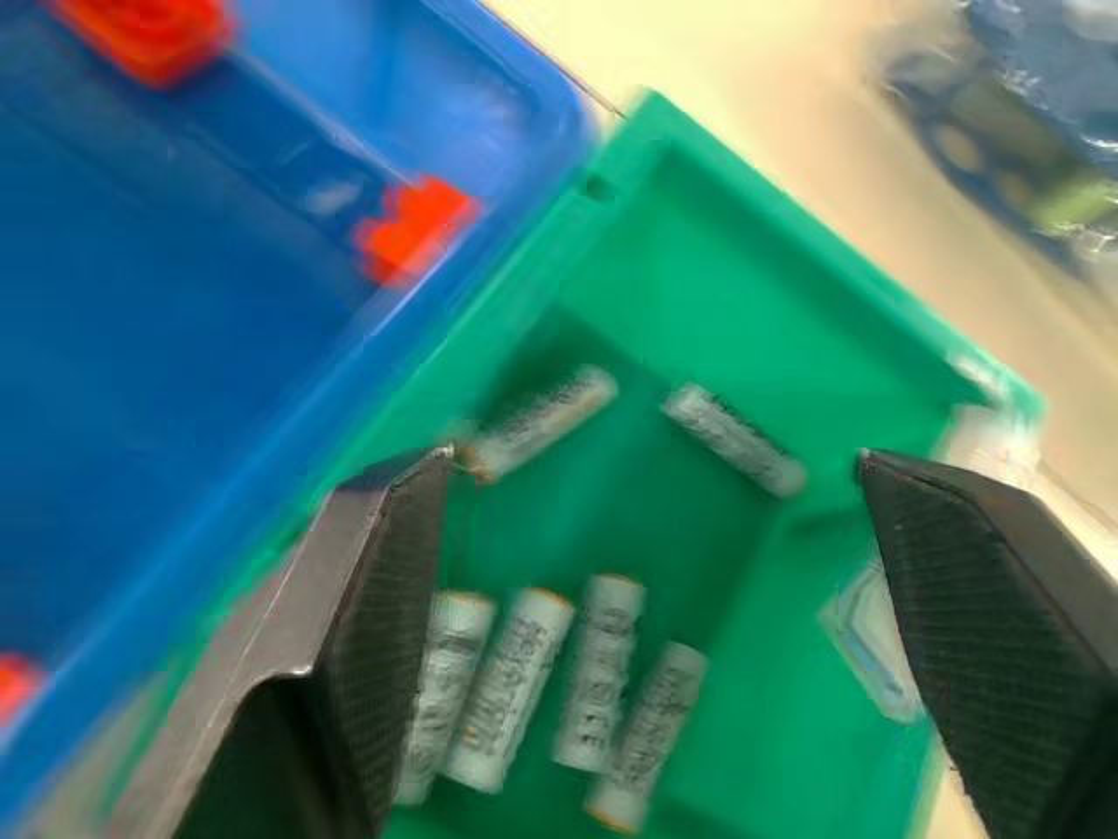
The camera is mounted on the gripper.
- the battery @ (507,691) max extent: 5.3 centimeters
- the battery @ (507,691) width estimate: 1.7 centimeters
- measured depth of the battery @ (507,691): 17.8 centimeters
